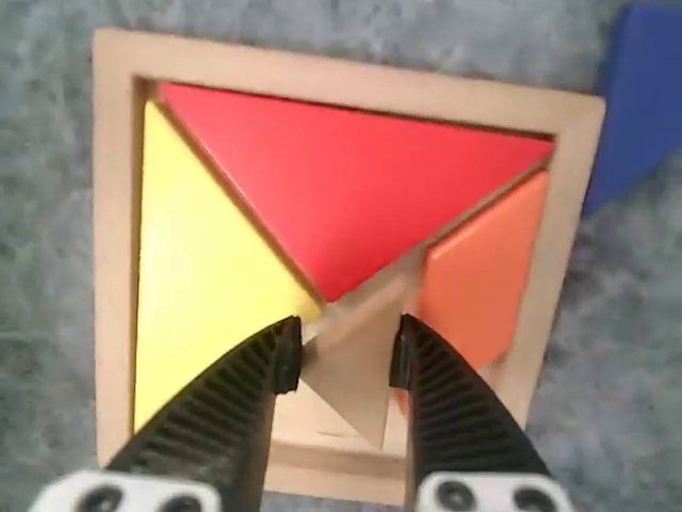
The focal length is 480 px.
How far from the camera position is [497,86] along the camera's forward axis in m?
0.112

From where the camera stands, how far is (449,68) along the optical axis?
11.9 centimetres

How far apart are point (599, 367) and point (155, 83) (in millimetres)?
143

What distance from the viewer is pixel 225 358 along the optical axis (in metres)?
0.104

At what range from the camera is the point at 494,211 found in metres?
0.119

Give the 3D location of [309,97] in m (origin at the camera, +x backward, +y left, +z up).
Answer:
(-0.115, 0.006, 0.036)

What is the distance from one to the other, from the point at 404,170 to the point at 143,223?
0.224ft

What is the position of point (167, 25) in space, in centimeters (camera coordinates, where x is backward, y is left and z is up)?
(-12.2, 4.2, 5.6)

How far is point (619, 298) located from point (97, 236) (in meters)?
0.142

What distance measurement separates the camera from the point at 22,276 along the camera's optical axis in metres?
0.139

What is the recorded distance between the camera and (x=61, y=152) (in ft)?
0.429

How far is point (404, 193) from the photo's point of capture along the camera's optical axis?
118mm

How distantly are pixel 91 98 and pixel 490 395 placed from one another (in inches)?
4.77

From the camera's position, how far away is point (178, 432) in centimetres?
8.6

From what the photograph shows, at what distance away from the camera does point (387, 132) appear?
4.52 inches

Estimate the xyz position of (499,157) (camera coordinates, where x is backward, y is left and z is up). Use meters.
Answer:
(-0.115, -0.039, 0.022)

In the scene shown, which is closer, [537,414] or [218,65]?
[218,65]

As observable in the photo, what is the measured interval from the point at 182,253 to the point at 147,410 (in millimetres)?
48

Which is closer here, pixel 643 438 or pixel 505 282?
pixel 505 282

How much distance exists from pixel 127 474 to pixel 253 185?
6.9 centimetres

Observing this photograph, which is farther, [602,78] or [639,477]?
[639,477]
